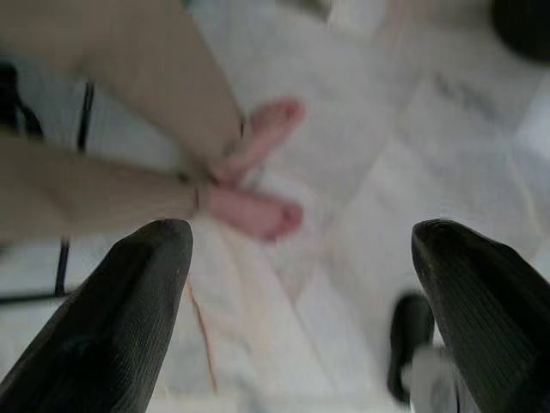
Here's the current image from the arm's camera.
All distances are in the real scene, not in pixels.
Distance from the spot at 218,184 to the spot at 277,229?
14.3 cm
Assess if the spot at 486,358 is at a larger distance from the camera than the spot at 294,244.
No
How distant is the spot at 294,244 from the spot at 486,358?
61.2 cm
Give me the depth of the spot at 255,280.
68.1 cm
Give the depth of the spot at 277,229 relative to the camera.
67.2 cm
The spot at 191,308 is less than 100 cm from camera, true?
Yes
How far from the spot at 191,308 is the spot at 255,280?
14.6 cm
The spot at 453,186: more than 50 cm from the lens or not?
Yes
